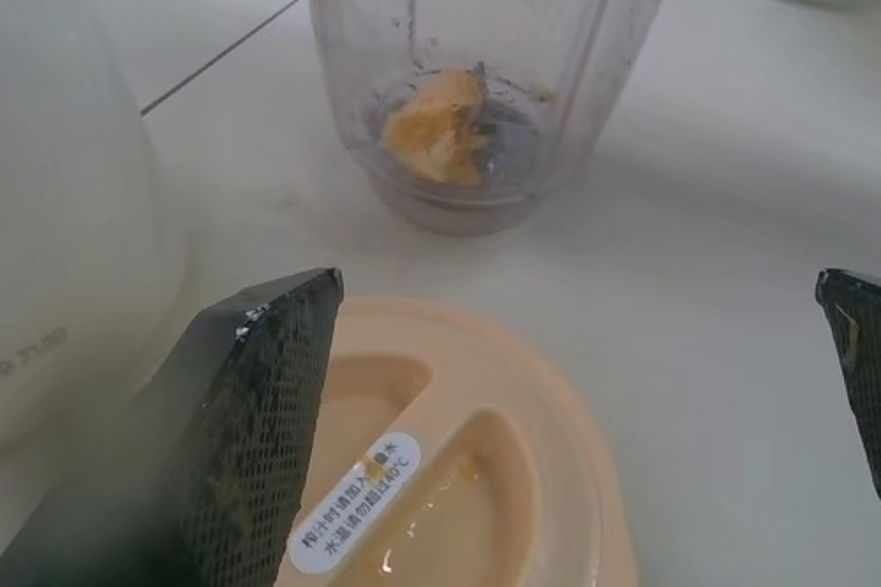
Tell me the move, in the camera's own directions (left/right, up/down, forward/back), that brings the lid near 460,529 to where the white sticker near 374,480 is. 0.8in left, then 0.6in up, then 0.3in back.
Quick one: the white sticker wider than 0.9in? No.
